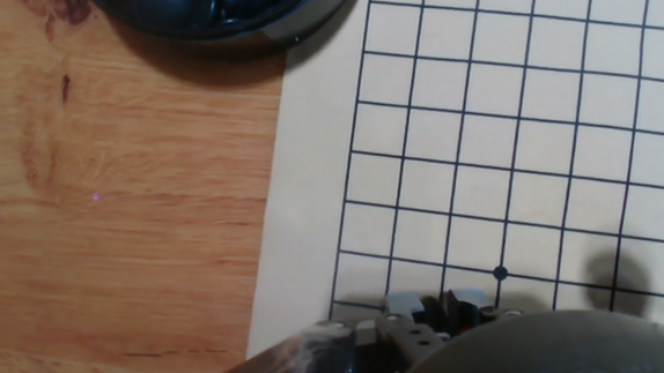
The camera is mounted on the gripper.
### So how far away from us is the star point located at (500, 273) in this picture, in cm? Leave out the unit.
22.7

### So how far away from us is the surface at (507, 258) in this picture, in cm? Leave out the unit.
22.7

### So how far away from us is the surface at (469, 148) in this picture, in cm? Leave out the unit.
23.0

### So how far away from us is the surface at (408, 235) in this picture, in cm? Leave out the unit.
23.2

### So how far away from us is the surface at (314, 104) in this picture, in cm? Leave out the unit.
23.9

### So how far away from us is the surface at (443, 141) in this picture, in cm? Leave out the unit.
23.1

